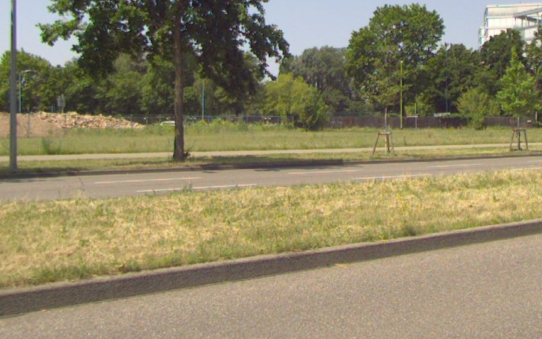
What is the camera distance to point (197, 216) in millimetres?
7524

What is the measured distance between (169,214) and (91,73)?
51.7 feet

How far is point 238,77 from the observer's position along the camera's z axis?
23390 millimetres

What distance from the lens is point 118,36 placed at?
22058mm

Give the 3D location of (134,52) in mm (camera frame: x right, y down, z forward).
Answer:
(-4910, -4032, 22033)

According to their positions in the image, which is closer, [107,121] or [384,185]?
[384,185]

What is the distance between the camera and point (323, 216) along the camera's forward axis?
7.42 metres

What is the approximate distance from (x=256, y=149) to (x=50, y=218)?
66.8 feet

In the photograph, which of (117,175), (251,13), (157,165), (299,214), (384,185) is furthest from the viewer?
(251,13)

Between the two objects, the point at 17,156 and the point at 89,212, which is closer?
the point at 89,212

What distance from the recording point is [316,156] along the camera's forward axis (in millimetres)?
23544

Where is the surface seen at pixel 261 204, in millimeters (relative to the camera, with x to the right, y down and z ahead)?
(-120, 424, 8033)

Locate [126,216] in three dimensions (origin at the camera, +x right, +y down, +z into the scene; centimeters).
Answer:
(-173, 52, 753)

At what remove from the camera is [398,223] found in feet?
22.9

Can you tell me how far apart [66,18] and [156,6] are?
307 centimetres

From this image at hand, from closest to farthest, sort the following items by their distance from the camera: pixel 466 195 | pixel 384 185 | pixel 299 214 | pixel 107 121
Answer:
1. pixel 299 214
2. pixel 466 195
3. pixel 384 185
4. pixel 107 121

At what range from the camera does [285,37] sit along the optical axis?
74.9 ft

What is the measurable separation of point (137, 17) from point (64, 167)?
219 inches

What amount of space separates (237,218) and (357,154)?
17904 mm

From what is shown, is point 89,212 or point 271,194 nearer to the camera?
point 89,212

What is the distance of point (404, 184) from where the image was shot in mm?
10637

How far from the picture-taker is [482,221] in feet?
25.0

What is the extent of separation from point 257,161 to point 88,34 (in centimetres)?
730
